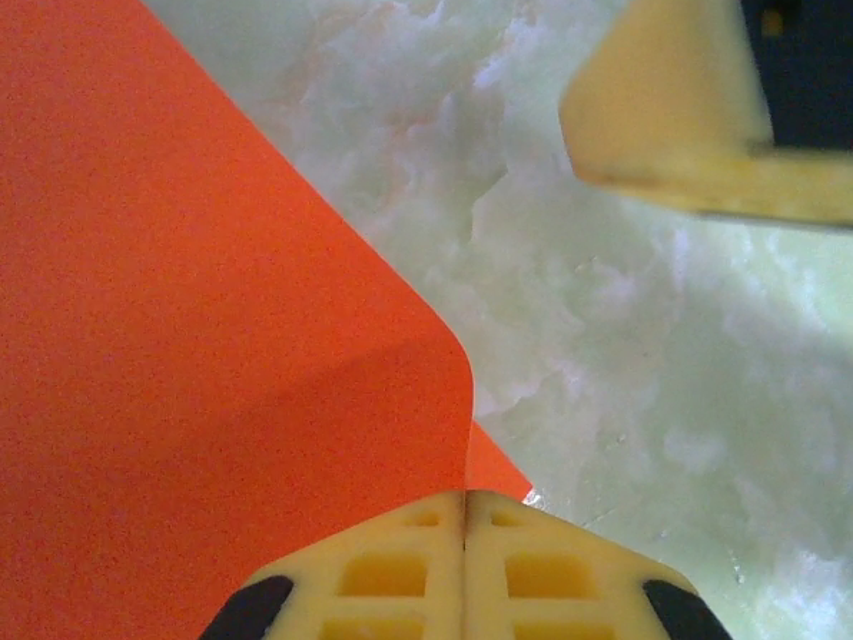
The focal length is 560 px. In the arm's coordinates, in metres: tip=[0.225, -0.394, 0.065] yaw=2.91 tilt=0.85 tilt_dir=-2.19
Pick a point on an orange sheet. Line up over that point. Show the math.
Orange sheet: pixel (231, 388)
Going straight down, the gripper lands at: (385, 476)
Offset right in the image ≈ -0.038 m
Offset up in the image ≈ 0.020 m
Image right, in the arm's axes = (cos(yaw), sin(yaw)) = (cos(2.91), sin(2.91)) = (-0.973, 0.230)
Image up, in the arm's axes = (-sin(yaw), cos(yaw)) = (-0.230, -0.973)
Move = offset right * image right + offset up * image up = -0.038 * (-0.973, 0.230) + 0.020 * (-0.230, -0.973) = (0.032, -0.028) m
Goal = tip + move = (0.225, -0.394) + (0.032, -0.028) = (0.257, -0.422) m
Length of the move = sqrt(0.032^2 + (-0.028)^2) = 0.043 m
Lined up before the move (within 0.02 m)? 0.043 >= 0.02, so no
